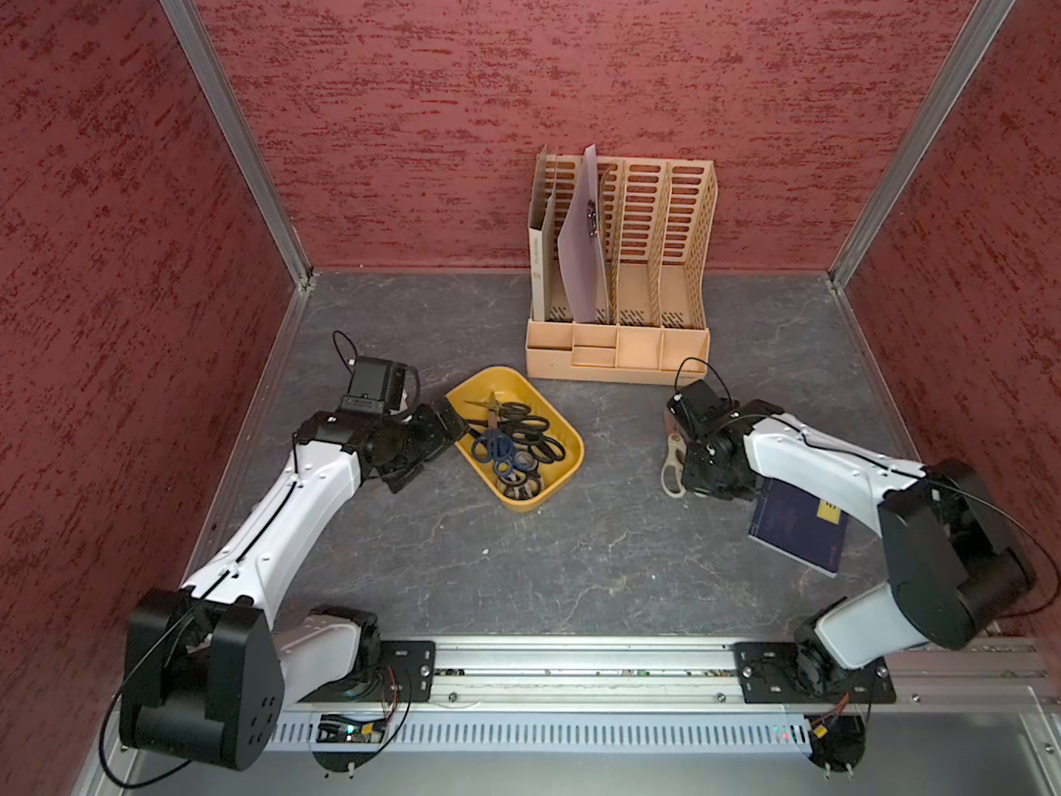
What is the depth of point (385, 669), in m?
0.751
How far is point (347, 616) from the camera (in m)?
0.665
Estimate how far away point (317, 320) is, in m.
1.148
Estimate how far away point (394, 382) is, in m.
0.687
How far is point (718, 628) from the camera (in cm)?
79.7
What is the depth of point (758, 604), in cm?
82.0
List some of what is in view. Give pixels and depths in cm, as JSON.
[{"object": "lilac folder in organizer", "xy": [587, 291], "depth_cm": 109.9}, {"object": "beige folder in organizer", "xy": [539, 290], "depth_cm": 96.2}]
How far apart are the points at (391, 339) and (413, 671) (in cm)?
58.3
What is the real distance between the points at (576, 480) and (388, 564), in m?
0.318
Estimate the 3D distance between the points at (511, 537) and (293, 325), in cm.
65.0
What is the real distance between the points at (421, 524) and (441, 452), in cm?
19.8
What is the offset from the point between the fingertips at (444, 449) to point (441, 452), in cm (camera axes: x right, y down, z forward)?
1.3, -1.5, -9.4
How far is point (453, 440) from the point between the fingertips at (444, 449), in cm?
9.8
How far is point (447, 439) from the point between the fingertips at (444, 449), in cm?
10.4
